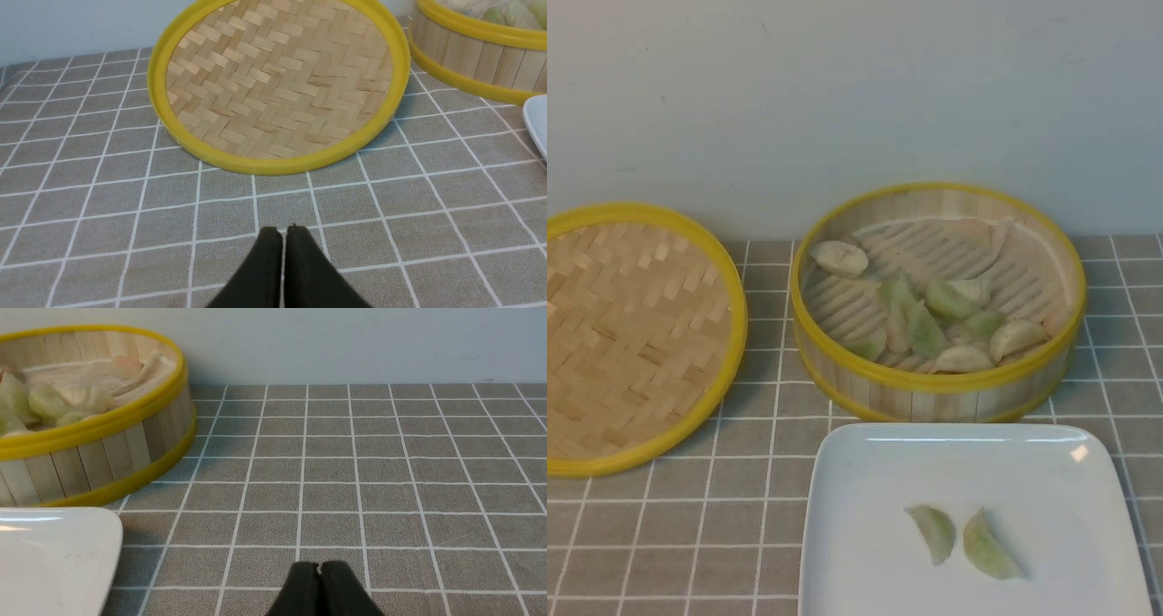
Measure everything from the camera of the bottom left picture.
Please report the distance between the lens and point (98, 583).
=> 30.0 cm
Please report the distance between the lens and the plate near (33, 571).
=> 33.4 cm
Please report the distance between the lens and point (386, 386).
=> 56.9 cm
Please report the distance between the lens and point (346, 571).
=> 10.7 cm
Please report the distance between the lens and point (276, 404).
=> 53.9 cm
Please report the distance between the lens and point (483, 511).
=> 36.8 cm
